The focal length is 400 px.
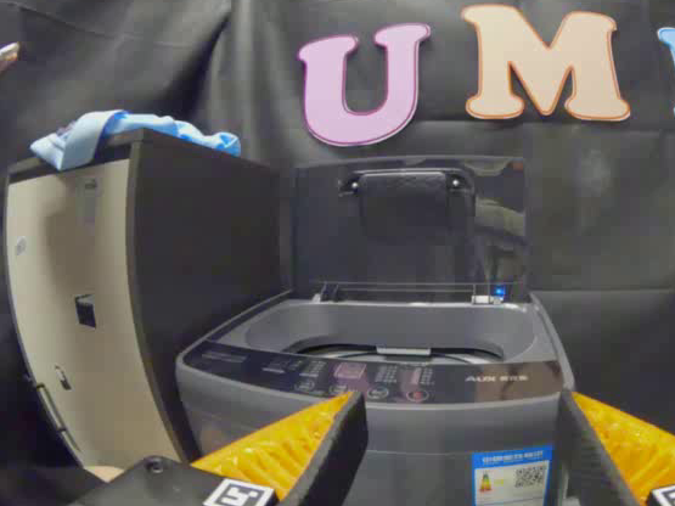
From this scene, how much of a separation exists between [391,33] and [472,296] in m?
0.631

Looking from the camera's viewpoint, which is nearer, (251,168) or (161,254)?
(161,254)

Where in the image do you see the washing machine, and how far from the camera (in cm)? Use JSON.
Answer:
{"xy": [404, 421], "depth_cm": 28.2}

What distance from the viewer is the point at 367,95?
760 mm

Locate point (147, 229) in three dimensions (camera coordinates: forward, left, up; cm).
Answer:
(36.2, 19.1, 2.4)

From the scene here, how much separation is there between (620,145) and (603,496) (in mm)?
758

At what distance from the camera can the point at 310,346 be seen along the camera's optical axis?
21.88 inches

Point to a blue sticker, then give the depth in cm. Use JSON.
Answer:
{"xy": [511, 492], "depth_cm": 28.0}

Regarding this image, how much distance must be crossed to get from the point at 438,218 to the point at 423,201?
34 mm

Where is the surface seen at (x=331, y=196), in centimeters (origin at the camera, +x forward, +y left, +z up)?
(58.6, 1.1, 9.4)

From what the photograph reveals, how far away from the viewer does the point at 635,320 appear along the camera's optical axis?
60.2 cm

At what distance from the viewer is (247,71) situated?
0.868 metres

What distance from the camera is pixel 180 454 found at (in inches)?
14.49

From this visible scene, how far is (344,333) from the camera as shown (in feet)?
1.779

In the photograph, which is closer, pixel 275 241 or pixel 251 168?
pixel 251 168

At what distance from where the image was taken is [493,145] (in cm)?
67.0

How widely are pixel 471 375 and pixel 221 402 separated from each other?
229mm

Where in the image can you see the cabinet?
(112, 299)

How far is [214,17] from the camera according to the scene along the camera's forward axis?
821 millimetres

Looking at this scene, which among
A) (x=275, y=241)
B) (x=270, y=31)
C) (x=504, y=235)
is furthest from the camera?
(x=270, y=31)
